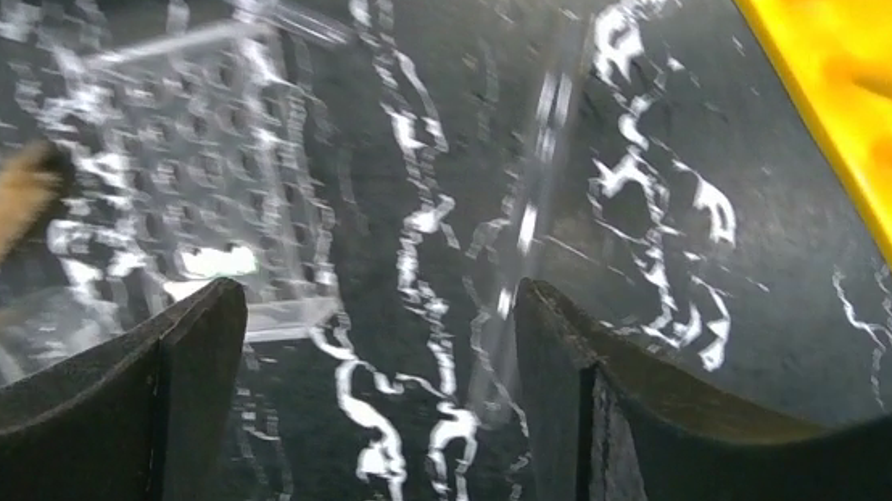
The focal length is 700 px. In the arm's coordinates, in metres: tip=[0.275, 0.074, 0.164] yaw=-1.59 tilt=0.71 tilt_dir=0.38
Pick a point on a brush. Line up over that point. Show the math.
Brush: pixel (28, 181)
Where the gripper would land: (505, 175)
Offset right in the image: about -0.232 m
Offset up in the image: about -0.009 m
Image right, in the arm's axes = (cos(yaw), sin(yaw)) = (cos(-1.59), sin(-1.59)) = (-0.019, -1.000)
Image up, in the arm's axes = (-sin(yaw), cos(yaw)) = (1.000, -0.019)
Move = offset right * image right + offset up * image up = -0.232 * (-0.019, -1.000) + (-0.009) * (1.000, -0.019) = (-0.005, 0.232) m
Target = tip + move = (0.275, 0.074) + (-0.005, 0.232) = (0.270, 0.306) m
Length of the move = sqrt((-0.005)^2 + 0.232^2) = 0.232 m
Lined up before the move (within 0.02 m)? 0.232 >= 0.02, so no
